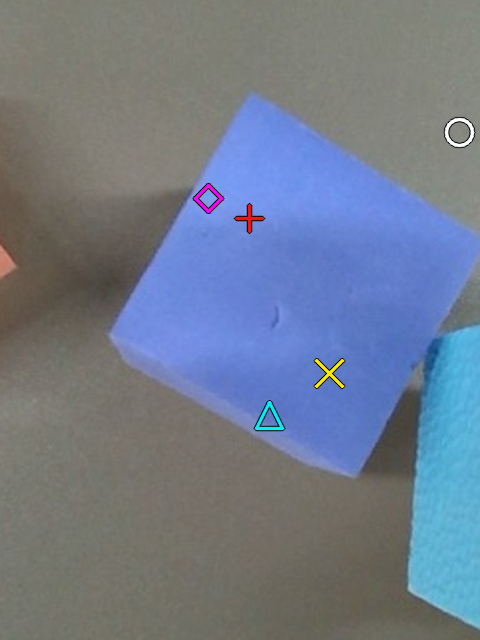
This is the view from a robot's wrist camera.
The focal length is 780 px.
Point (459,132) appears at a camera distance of 23.8 centimeters.
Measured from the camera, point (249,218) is 16.7 centimeters away.
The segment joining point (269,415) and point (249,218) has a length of 4.1 centimeters.
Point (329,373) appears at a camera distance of 16.3 centimeters.
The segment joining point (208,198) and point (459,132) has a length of 10.7 centimeters.
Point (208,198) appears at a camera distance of 16.7 centimeters.
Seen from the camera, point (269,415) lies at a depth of 16.1 centimeters.
